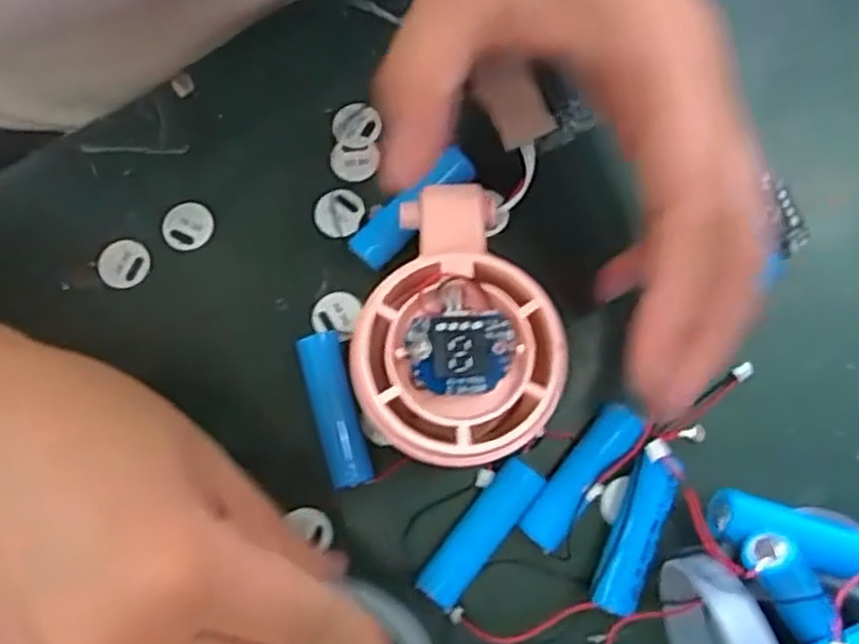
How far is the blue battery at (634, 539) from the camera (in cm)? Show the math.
Edge pixels: (667, 446), (608, 614)
Actual span ≈ 5.5 cm
Apparent span = √((667 - 608)² + (614 - 446)²) = 178 px
Focal length ≈ 760 px
Distance from the camera = focal length · actual span / apparent span = 760 · 5.5 / 178 = 23.5 cm
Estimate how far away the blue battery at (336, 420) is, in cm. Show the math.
Edge pixels: (315, 332), (354, 488)
Actual span ≈ 5.2 cm
Apparent span = √((354 - 315)² + (488 - 332)²) = 161 px
Distance from the camera = focal length · actual span / apparent span = 760 · 5.2 / 161 = 24.5 cm
